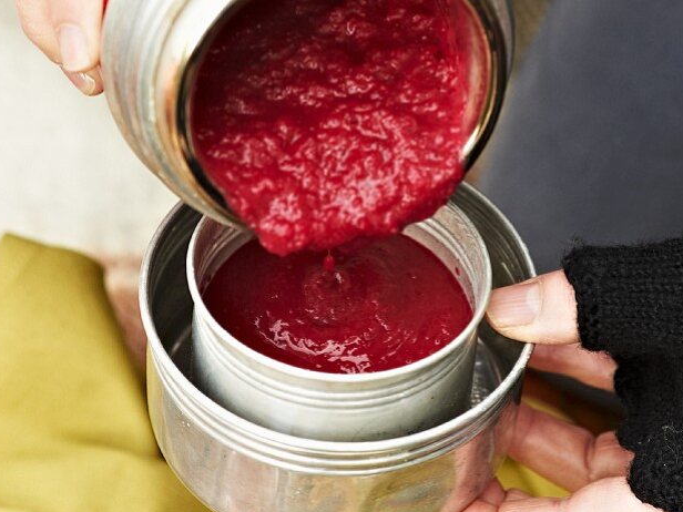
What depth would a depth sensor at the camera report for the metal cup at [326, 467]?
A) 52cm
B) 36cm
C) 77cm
A)

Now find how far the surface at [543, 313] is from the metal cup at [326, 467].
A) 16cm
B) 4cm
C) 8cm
C)

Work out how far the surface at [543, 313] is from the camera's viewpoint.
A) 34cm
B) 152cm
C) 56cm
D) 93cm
C)

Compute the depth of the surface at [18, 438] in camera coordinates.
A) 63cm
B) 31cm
A)

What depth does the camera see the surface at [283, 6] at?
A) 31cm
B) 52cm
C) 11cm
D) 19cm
B)

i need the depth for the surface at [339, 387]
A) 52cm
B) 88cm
A)

